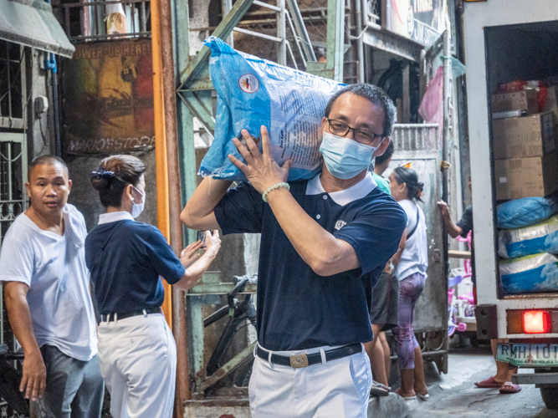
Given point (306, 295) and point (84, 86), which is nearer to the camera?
point (306, 295)

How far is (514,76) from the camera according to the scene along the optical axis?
4781mm

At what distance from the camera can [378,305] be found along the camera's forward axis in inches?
213

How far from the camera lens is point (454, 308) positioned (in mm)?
8766

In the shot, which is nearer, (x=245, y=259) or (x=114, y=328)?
(x=114, y=328)

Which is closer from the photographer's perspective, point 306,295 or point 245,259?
point 306,295

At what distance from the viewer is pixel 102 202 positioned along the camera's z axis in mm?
3641

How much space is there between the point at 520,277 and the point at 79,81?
13.8ft

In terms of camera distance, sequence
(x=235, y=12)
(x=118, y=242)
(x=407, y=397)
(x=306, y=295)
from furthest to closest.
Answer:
(x=407, y=397), (x=235, y=12), (x=118, y=242), (x=306, y=295)

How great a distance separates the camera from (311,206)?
7.64 ft

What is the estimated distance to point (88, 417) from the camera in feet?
12.5

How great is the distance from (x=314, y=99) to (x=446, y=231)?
4.90 m

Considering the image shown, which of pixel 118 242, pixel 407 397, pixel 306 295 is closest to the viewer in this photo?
pixel 306 295

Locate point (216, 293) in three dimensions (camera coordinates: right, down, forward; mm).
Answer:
(-425, 575, 4656)

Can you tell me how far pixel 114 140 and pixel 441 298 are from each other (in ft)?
11.6

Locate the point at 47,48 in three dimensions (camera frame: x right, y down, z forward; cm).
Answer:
(-185, -128, 550)

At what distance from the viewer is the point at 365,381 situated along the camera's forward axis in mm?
2289

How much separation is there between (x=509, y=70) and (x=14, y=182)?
3916mm

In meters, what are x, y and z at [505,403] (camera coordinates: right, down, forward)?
(1.91, 1.64, 5.79)

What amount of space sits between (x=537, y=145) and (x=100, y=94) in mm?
3866

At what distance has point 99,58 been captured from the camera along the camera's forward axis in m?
6.27

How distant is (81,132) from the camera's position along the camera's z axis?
625 centimetres

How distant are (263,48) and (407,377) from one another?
5.08 m
